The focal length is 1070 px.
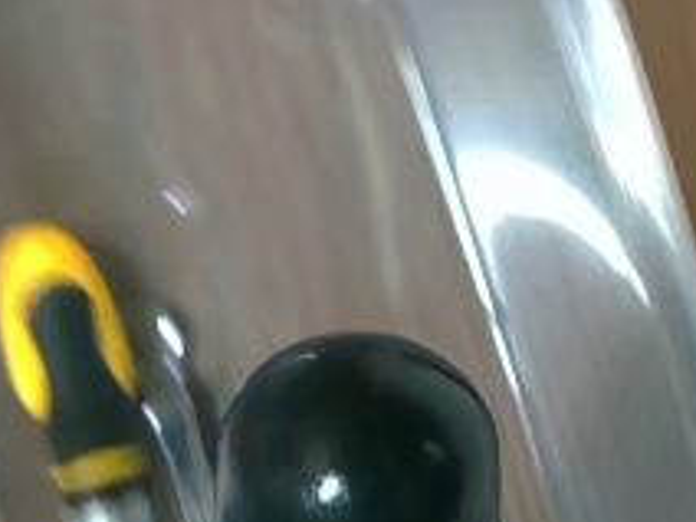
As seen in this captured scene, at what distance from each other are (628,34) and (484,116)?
0.060m

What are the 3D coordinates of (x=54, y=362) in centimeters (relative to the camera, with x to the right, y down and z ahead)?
(-7.6, 2.6, 27.3)

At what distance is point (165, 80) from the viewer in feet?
1.045

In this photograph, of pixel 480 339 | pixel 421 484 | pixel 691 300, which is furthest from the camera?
pixel 691 300

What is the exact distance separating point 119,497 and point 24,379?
0.131ft

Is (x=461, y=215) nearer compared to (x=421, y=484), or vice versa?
(x=421, y=484)

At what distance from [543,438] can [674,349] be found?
0.056m

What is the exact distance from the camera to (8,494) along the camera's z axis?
0.960 feet

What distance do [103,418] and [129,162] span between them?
0.258 ft

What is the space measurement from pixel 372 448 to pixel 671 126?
31.4 centimetres

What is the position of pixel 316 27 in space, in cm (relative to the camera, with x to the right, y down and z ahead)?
(-1.0, -7.2, 33.3)

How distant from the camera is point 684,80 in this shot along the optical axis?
36.6 centimetres

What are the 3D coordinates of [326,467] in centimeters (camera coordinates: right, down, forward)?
(-0.1, 1.4, 7.3)

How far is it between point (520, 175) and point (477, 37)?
46 mm

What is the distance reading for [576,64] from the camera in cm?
35.6

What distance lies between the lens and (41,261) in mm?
275

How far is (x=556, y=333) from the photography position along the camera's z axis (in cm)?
34.3

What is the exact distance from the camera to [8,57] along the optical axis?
30.7cm

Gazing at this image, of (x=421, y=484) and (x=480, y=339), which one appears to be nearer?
(x=421, y=484)

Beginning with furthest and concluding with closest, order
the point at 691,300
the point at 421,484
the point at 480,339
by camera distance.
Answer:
the point at 691,300 > the point at 480,339 > the point at 421,484

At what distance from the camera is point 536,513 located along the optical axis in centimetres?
33.3

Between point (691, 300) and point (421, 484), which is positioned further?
point (691, 300)

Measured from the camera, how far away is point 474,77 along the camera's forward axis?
34.5cm
